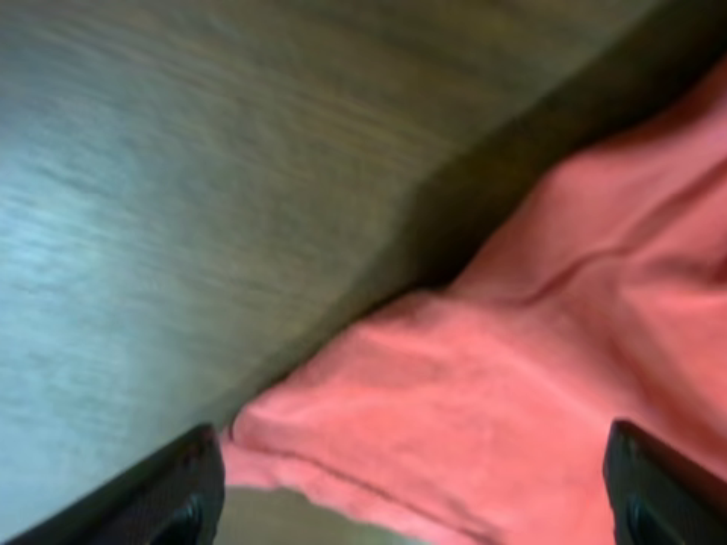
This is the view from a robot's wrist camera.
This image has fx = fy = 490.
1. Aligning with the red fabric at (674, 302). Lateral correction? Vertical correction?
About 66 millimeters to the right and 11 millimeters up.
2. How far must you still advance to be level with the red fabric at (674, 302)?
Approx. 37 millimeters.
